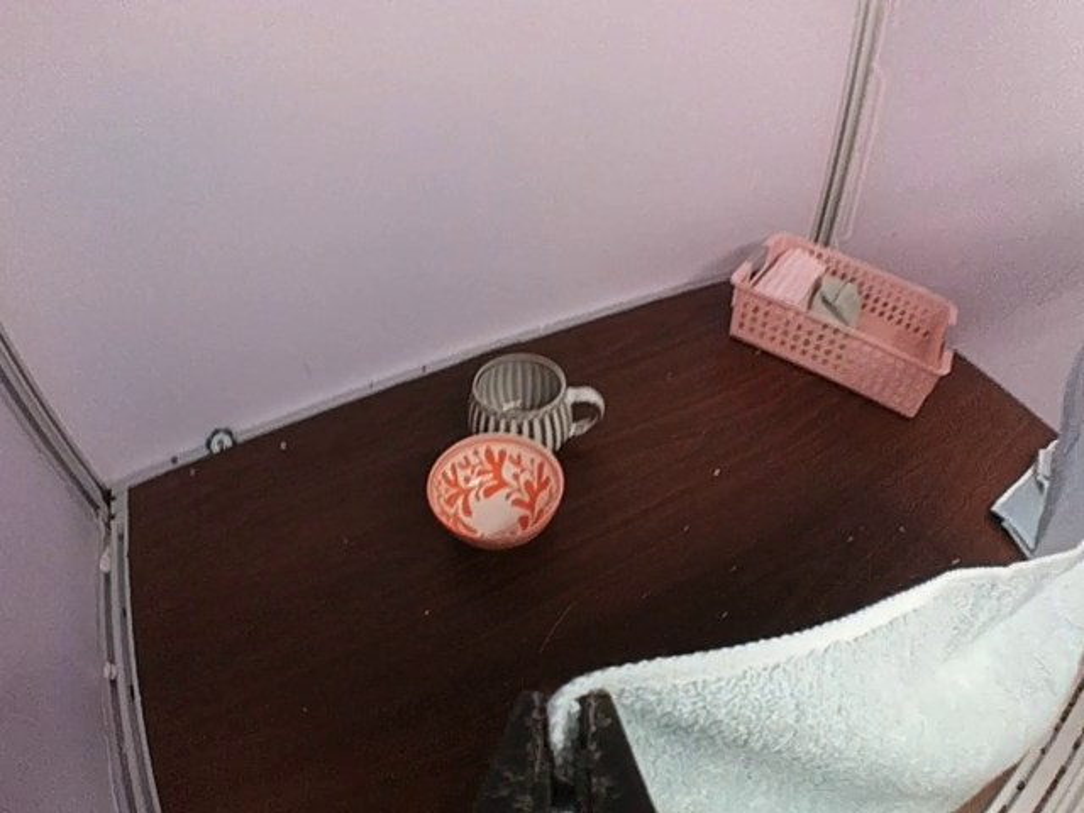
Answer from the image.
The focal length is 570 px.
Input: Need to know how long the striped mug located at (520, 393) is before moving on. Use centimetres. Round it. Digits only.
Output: 13
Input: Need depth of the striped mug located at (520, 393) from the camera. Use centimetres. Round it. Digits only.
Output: 57
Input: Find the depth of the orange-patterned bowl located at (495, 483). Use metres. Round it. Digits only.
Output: 0.52
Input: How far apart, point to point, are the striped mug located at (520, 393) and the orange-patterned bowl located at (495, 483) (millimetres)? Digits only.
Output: 100
